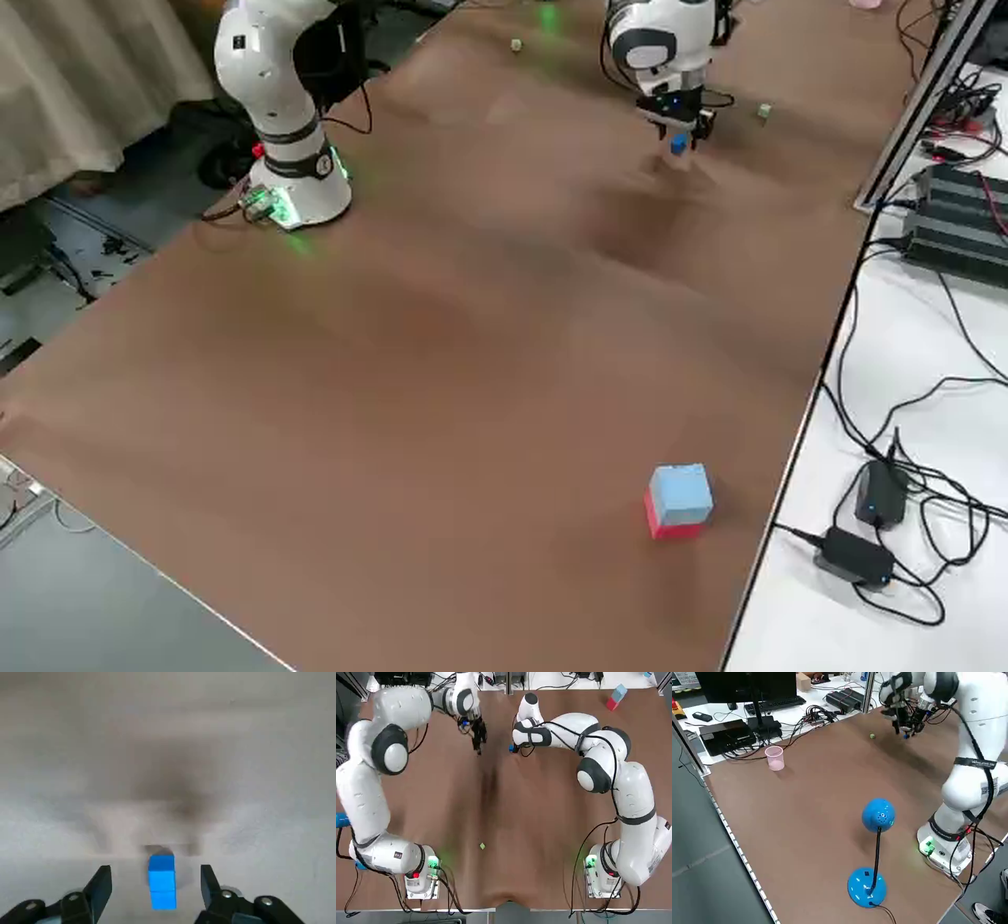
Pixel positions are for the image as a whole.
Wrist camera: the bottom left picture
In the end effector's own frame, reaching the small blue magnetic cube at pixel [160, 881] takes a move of 0.3 centimeters to the right, 0.5 centimeters down and 0.8 centimeters back.
